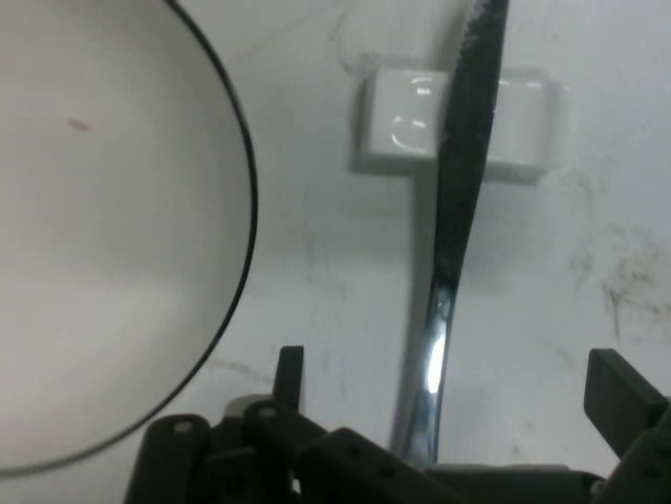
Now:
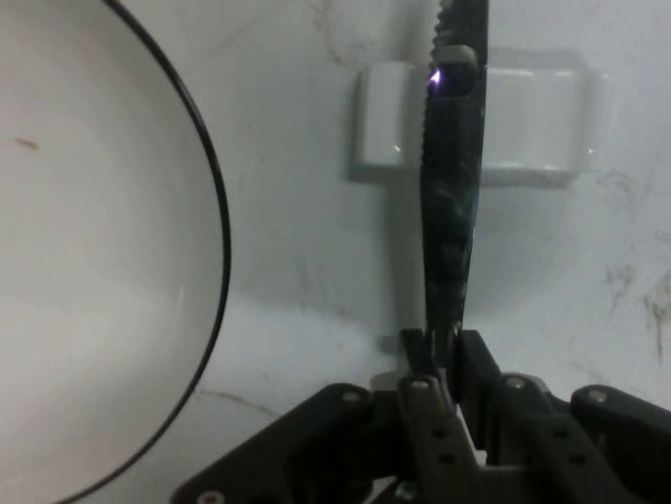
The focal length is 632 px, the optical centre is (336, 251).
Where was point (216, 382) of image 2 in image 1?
[228, 353]
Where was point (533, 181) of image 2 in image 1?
[509, 178]
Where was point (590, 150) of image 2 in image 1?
[555, 151]
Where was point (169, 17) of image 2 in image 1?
[204, 26]
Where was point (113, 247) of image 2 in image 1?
[142, 222]
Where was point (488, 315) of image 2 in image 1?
[470, 295]
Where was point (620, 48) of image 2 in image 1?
[579, 71]
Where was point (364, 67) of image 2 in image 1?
[369, 74]
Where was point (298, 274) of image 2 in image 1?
[305, 254]
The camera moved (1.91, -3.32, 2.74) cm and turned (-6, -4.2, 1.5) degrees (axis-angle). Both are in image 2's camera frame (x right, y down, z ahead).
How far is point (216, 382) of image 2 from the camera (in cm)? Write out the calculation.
Match in image 1: (228, 353)
Lens distortion: small
Corrected for the turn = (228, 353) rotated by (6, 4.2, -1.5) degrees = (278, 287)
Disparity in y = 287 - 382 = -95 px
Pixels from centre = 287 - 251 = 36 px
Depth = (focal length × move down - pixels from centre × move ahead) / disparity = (632 × (-3.32) - 36 × 2.74) / (-95) = (-2098.24 - 98.64) / (-95) = -2196.88 / (-95) = 23.1 cm
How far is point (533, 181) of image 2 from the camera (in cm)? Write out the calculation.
Match in image 1: (509, 178)
Lens distortion: small
Corrected for the turn = (509, 178) rotated by (6, 4.2, -1.5) degrees = (561, 102)
Disparity in y = 102 - 181 = -79 px
Pixels from centre = 102 - 251 = -149 px
Depth = (focal length × move down - pixels from centre × move ahead) / disparity = (632 × (-3.32) - (-149) × 2.74) / (-79) = (-2098.24 - (-408.26)) / (-79) = -1689.98 / (-79) = 21.4 cm
